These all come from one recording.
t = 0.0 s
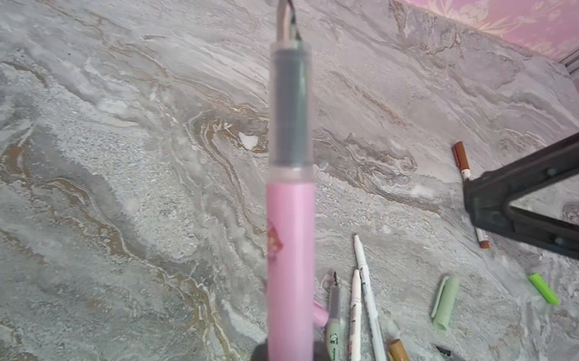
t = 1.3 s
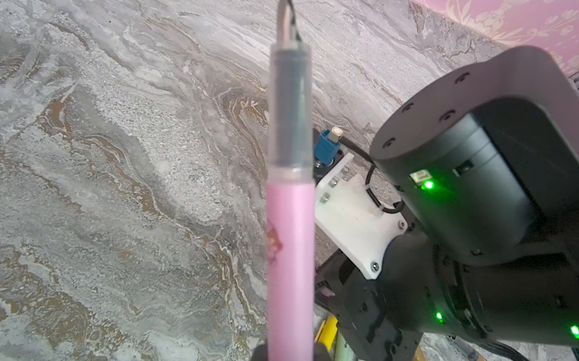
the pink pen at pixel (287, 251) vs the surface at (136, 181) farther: the surface at (136, 181)
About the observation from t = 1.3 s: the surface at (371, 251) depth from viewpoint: 211 millimetres
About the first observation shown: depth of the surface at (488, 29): 671 millimetres
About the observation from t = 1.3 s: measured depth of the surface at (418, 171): 127 millimetres
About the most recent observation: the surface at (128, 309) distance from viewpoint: 243 millimetres
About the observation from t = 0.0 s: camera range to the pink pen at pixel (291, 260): 77 millimetres
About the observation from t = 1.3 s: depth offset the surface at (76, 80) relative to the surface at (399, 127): 139 millimetres
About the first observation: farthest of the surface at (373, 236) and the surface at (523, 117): the surface at (523, 117)
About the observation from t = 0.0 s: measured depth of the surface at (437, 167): 438 millimetres
